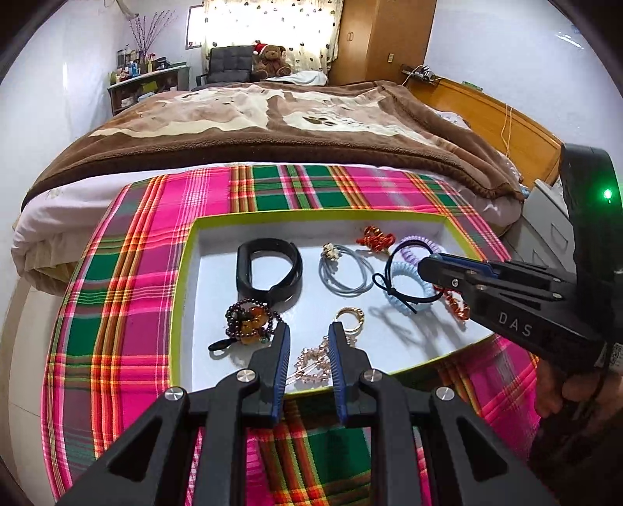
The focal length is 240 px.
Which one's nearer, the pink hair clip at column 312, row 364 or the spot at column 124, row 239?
It looks like the pink hair clip at column 312, row 364 is nearer.
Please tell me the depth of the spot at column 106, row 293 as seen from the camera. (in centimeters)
It's roughly 16.1 centimeters from the lens.
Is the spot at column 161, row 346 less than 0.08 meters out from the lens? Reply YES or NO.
NO
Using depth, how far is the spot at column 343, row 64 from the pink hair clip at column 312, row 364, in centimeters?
It comes to 248.6 centimeters.
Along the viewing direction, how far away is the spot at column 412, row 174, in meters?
It's roughly 0.379 meters from the lens.
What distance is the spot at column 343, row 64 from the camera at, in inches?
Maybe 64.1 inches.
